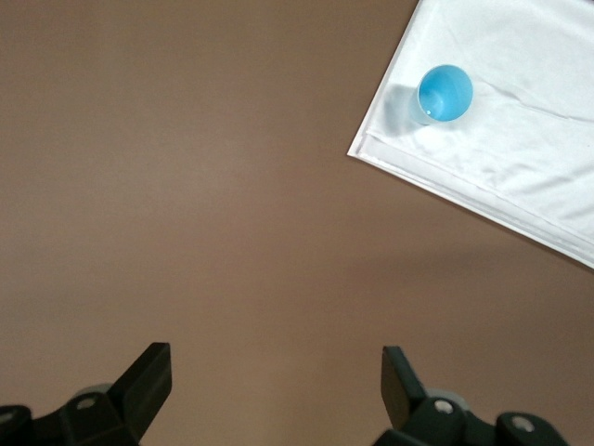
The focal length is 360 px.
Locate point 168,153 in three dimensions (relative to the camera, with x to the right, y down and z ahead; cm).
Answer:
(-21.8, -12.1, 59.6)

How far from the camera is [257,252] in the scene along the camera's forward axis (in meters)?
0.610

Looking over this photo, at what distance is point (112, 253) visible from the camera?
0.619 m

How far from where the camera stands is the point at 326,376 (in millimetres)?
632

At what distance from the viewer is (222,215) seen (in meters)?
0.605

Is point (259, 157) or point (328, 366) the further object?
point (328, 366)

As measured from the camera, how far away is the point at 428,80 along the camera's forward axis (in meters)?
0.533

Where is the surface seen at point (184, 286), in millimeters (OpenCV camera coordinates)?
(-200, 103, 621)

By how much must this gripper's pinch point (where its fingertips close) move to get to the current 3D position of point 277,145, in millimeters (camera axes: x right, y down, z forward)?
(-27, -195, 424)

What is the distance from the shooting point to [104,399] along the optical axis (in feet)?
0.346

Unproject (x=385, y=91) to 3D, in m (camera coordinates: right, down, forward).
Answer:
(0.136, -0.215, 0.569)

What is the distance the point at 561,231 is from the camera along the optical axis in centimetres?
58.3

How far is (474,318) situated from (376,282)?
18.0 centimetres

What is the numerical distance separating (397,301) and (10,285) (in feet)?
2.228

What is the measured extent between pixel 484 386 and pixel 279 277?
406mm

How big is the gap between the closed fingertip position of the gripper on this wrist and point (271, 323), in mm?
473

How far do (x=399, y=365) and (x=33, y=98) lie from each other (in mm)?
715

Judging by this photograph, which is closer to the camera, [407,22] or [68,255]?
[407,22]

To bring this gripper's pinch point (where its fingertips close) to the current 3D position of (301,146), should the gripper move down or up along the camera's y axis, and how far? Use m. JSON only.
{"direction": "up", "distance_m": 0.193}

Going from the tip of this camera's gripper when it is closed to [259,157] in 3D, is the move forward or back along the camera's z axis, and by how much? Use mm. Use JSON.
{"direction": "forward", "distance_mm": 427}

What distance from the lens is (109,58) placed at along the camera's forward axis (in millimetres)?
581

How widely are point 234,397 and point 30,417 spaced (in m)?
0.598

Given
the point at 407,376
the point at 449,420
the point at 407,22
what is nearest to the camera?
the point at 449,420

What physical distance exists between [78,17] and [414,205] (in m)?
0.624

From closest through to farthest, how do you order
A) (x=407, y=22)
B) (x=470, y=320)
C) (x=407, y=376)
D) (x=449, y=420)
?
(x=449, y=420), (x=407, y=376), (x=407, y=22), (x=470, y=320)

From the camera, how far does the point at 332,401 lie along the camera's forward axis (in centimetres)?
63.7

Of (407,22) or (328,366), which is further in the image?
(328,366)
